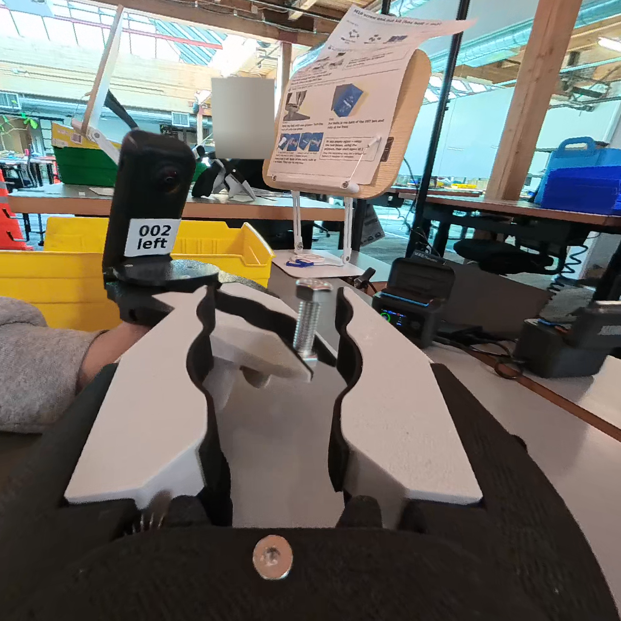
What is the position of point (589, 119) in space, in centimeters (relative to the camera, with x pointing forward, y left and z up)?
(361.6, -261.2, 181.4)

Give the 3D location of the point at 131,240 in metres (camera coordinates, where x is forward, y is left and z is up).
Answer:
(0.225, 0.124, 0.048)

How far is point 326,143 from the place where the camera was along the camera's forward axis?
2.211 feet

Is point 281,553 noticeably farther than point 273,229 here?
No

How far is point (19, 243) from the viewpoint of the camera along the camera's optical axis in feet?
9.382

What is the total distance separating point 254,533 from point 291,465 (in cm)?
19.1

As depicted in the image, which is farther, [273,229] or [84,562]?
[273,229]

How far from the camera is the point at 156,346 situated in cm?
9.4

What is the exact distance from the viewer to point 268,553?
2.01 inches

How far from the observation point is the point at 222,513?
188 millimetres

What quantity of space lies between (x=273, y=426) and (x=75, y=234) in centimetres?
41.1

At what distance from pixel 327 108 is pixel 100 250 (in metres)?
0.493

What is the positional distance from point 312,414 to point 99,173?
1.065 metres

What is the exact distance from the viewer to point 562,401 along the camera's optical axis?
34.5cm

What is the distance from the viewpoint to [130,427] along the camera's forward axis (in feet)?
0.231

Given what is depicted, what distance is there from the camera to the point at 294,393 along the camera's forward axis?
1.003 feet

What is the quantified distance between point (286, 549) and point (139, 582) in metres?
0.021

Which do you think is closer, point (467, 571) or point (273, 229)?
point (467, 571)

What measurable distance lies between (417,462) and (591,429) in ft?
1.072

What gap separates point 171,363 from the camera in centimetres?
8.8

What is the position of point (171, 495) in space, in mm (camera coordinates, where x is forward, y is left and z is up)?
(63, 27, -36)
